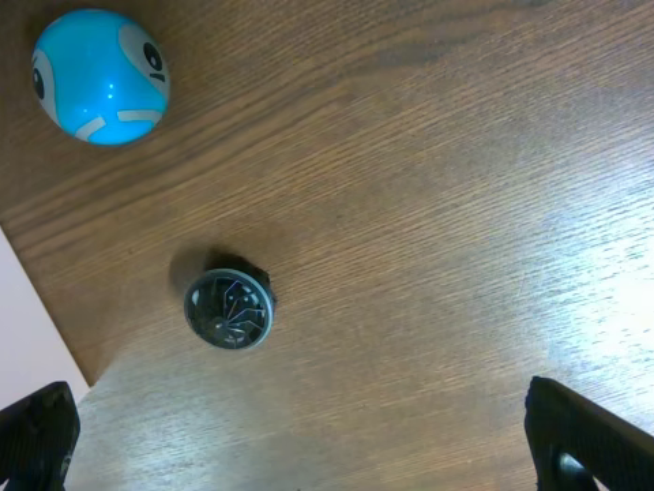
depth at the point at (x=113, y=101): 18.5 cm.
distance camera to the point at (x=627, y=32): 21.3 cm.
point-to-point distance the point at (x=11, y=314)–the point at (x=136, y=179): 11.4 cm.
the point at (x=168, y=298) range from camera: 27.6 cm.
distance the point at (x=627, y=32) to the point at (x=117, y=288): 30.7 cm.
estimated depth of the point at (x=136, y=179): 25.2 cm.
